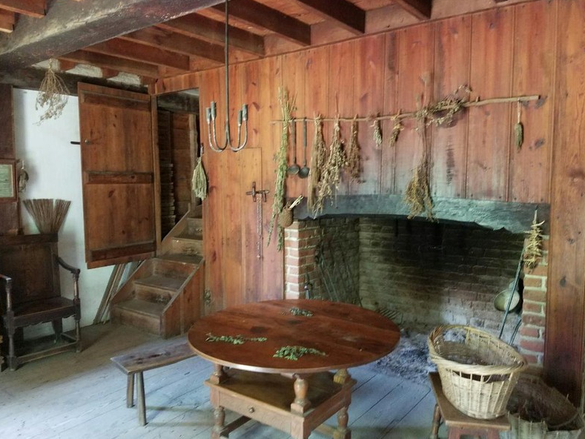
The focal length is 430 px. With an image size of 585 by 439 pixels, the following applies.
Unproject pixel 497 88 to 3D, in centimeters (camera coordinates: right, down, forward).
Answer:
(112, -71, 236)

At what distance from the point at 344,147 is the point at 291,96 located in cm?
61

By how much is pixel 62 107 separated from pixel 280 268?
2.34m

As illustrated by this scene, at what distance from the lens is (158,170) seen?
4357 mm

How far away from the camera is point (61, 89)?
3705 millimetres

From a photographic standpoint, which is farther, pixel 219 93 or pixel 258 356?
pixel 219 93

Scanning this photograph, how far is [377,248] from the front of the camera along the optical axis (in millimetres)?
4142

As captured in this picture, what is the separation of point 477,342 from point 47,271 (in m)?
3.37

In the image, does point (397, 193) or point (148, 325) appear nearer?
point (397, 193)

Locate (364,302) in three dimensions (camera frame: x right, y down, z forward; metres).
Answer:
(0.71, 0.81, 4.28)

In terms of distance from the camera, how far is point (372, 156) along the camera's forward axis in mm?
2841

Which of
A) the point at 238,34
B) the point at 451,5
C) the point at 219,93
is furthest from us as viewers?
the point at 219,93

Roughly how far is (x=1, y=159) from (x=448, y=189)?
3.33m

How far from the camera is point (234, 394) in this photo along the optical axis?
6.70ft

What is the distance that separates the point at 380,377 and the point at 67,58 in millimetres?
3306

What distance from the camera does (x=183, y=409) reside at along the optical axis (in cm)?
262

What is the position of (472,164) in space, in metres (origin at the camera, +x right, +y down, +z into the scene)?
(1.02, -0.31, 2.46)

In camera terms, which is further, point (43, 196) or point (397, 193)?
point (43, 196)

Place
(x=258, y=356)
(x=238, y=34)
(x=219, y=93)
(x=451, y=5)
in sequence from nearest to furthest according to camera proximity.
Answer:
1. (x=258, y=356)
2. (x=451, y=5)
3. (x=238, y=34)
4. (x=219, y=93)

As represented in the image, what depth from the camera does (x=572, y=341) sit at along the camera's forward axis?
2242 mm

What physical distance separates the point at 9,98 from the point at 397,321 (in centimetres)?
381

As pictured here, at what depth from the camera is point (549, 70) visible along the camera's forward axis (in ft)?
7.27

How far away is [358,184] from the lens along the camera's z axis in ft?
9.57
